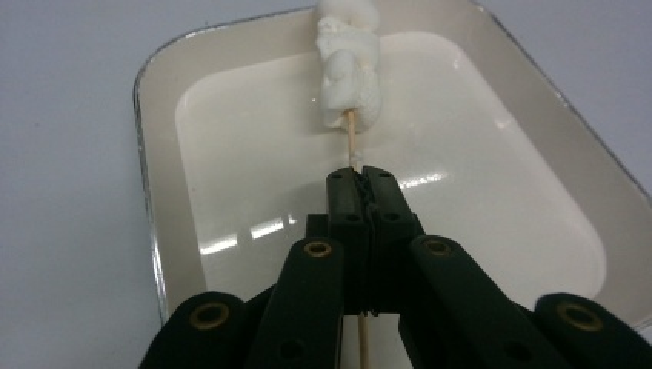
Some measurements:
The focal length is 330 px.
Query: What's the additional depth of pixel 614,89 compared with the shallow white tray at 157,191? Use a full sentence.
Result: Relative to the camera, pixel 614,89 is deeper than the shallow white tray at 157,191 by 4.7 centimeters.
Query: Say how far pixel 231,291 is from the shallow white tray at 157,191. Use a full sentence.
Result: The distance from pixel 231,291 to the shallow white tray at 157,191 is 4.0 centimeters.
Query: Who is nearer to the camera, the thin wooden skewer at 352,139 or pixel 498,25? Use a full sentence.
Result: Comparing how far the thin wooden skewer at 352,139 and pixel 498,25 are from the camera, the nearer is the thin wooden skewer at 352,139.
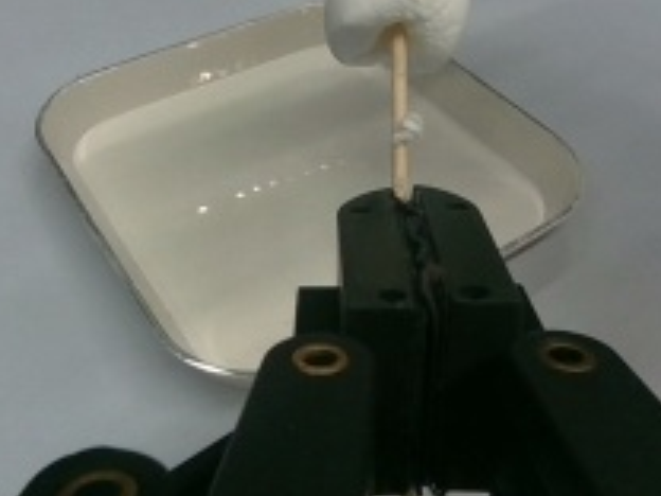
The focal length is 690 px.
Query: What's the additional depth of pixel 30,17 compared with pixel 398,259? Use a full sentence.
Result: Relative to the camera, pixel 30,17 is deeper than pixel 398,259 by 22.9 centimeters.
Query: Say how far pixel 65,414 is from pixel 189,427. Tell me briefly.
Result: The distance from pixel 65,414 to pixel 189,427 is 3.4 centimeters.
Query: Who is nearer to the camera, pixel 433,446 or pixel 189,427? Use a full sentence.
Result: Comparing how far pixel 433,446 and pixel 189,427 are from the camera, the nearer is pixel 433,446.
